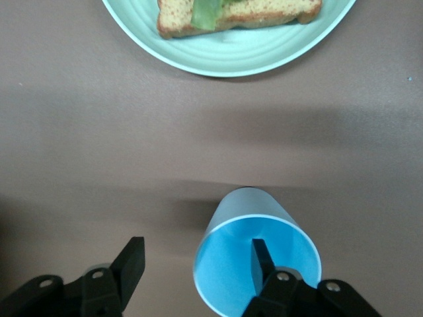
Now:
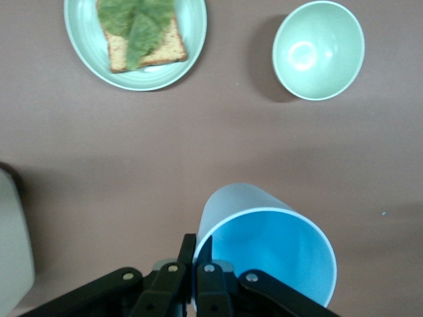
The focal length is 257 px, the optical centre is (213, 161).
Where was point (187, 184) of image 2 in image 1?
hidden
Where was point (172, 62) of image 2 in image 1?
[284, 22]
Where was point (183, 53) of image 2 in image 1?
[316, 1]
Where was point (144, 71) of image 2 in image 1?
[224, 41]
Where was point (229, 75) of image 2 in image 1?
[394, 59]
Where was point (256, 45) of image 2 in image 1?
out of view
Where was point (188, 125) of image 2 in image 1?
[292, 152]
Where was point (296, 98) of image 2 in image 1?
out of view
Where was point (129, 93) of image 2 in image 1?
[187, 81]
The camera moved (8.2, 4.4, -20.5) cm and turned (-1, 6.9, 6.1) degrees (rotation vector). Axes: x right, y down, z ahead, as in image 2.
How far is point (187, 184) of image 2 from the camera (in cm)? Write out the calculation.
Same point in image 1: hidden, so can't triangulate
Estimated depth ≈ 45.4 cm
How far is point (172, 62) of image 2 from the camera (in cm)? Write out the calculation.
Same point in image 1: (284, 22)
Lens distortion: small
Corrected for the turn = (284, 22) rotated by (1, -6.9, -6.1) degrees = (237, 14)
Parallax in x = 237 − 172 = 65 px
Pixels from centre = 237 − 213 = 24 px
Depth = (focal length × move right − pixels from centre × move ahead) ÷ parallax = (257 × 8.2 − 24 × (-20.5)) ÷ 65 = (2107.4 − (-492)) ÷ 65 = 2599.4 ÷ 65 = 40.0 cm
